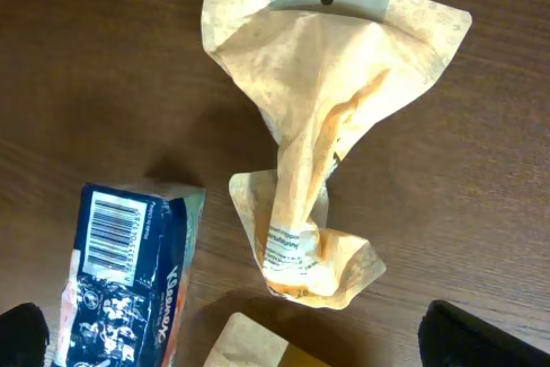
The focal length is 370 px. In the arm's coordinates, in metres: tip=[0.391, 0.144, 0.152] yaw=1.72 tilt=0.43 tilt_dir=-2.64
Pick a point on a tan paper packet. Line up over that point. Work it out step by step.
Tan paper packet: pixel (329, 69)
Going straight down, the gripper lands at: (270, 250)
Gap right in the picture: about 0.028 m
Gap up in the picture: about 0.094 m
Picture right, in the arm's axes = (cos(yaw), sin(yaw)) = (cos(1.72), sin(1.72)) = (-0.149, 0.989)
Picture up, in the arm's axes = (-sin(yaw), cos(yaw)) = (-0.989, -0.149)
Move = gap right * picture right + gap up * picture up = 0.028 * (-0.149, 0.989) + 0.094 * (-0.989, -0.149) = (-0.097, 0.014) m
Goal = tip + move = (0.391, 0.144) + (-0.097, 0.014) = (0.294, 0.158) m
Length of the move = sqrt((-0.097)^2 + 0.014^2) = 0.098 m
Lined up before moving (within 0.02 m)? 0.098 >= 0.02, so no
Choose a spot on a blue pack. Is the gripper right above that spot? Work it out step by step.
Blue pack: pixel (124, 293)
Going straight down, the gripper lands at: (270, 250)
Gap right in the picture: about -0.078 m
Gap up in the picture: about -0.026 m
Picture right, in the arm's axes = (cos(yaw), sin(yaw)) = (cos(1.72), sin(1.72)) = (-0.149, 0.989)
Picture up, in the arm's axes = (-sin(yaw), cos(yaw)) = (-0.989, -0.149)
Move = gap right * picture right + gap up * picture up = -0.078 * (-0.149, 0.989) + (-0.026) * (-0.989, -0.149) = (0.037, -0.073) m
Goal = tip + move = (0.391, 0.144) + (0.037, -0.073) = (0.428, 0.071) m
Length of the move = sqrt(0.037^2 + (-0.073)^2) = 0.082 m
Lined up (within 0.02 m)? 0.082 >= 0.02, so no
